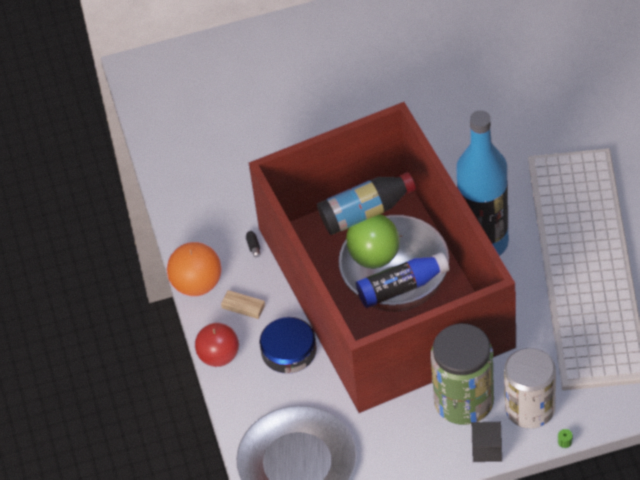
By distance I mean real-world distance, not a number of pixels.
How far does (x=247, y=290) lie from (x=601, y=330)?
21.49 inches

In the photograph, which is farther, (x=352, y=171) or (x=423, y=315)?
(x=352, y=171)

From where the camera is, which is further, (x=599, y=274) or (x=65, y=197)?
(x=65, y=197)

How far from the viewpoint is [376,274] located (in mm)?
3657

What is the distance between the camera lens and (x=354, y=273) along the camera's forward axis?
3763mm

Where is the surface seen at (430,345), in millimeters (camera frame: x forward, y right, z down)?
(3586, 161, 153)

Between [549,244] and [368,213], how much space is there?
0.302 m

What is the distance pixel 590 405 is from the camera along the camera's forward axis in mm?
3624

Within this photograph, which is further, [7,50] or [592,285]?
[7,50]

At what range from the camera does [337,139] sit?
375.2 cm

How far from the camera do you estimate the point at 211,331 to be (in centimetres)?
367.6

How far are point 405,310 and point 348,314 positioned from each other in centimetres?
8.7

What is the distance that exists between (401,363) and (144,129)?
2.211 ft

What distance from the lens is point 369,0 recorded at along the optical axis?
13.526ft

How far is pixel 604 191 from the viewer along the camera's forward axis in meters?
3.832

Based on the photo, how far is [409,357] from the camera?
11.768ft

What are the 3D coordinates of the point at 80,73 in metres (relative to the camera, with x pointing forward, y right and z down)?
(5.015, -0.487, -0.338)

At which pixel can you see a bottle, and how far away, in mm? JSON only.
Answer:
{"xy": [363, 202], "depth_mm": 3669}
